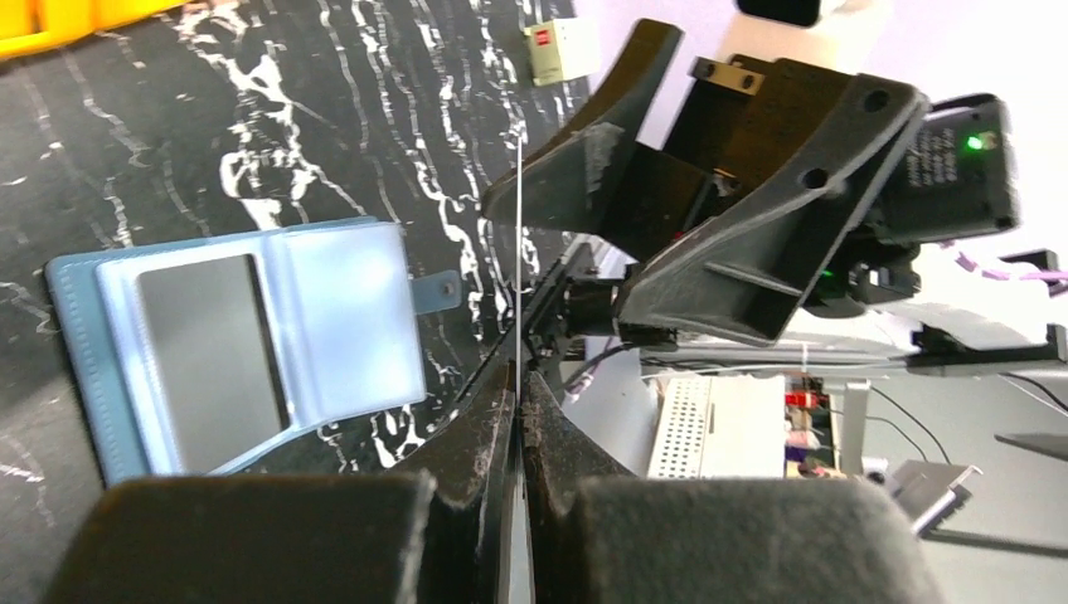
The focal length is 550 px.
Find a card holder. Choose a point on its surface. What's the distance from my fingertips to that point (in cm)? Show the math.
Where the fingertips would meet: at (515, 372), depth ≈ 14.9 cm
Card holder: at (335, 292), depth ≈ 28.7 cm
Ahead = object depth - fingertip depth = 28.7 - 14.9 = 13.8 cm
Right of the fingertips ≈ -9.7 cm
Down from the fingertips ≈ -2.5 cm
Distance = sqrt(ahead^2 + right^2 + down^2) = sqrt(13.8^2 + (-9.7)^2 + (-2.5)^2) = 17.1 cm
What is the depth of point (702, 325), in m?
0.195
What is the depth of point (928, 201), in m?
0.239
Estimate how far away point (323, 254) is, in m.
0.281
